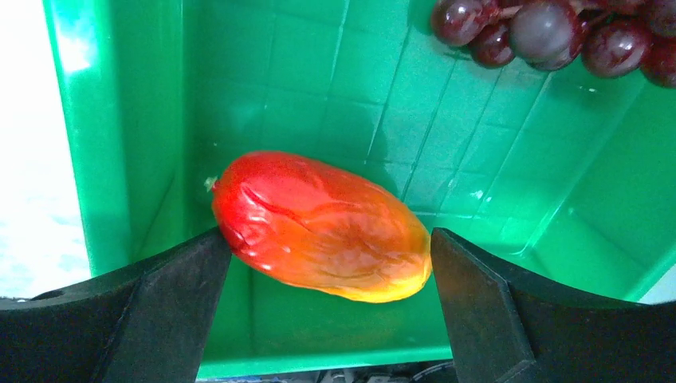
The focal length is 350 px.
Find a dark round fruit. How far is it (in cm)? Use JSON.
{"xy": [615, 47], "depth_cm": 11.5}
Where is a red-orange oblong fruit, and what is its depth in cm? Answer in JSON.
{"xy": [316, 225], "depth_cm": 12.3}
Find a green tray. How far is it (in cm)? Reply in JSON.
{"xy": [522, 153], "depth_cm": 18.5}
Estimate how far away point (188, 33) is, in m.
0.12
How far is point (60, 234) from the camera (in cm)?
15.6
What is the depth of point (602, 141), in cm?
19.1
